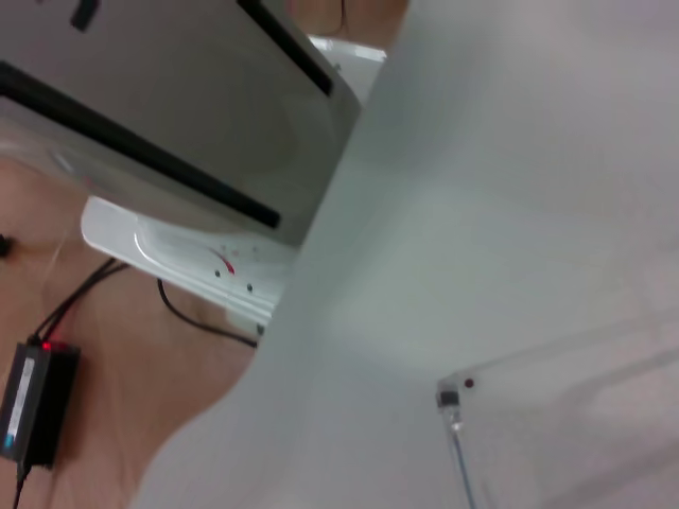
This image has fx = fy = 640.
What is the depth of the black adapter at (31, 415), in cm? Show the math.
Actual span ≈ 21.0 cm
Opposite edges: (19, 465), (50, 342)
Span in pixels = √((50 − 19)² + (465 − 342)²) = 127 px
Depth = focal length × actual span / span in pixels = 640 × 21.0 / 127 = 105.8 cm
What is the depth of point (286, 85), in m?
0.570
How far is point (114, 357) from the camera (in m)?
1.144
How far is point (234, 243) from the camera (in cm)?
77.7
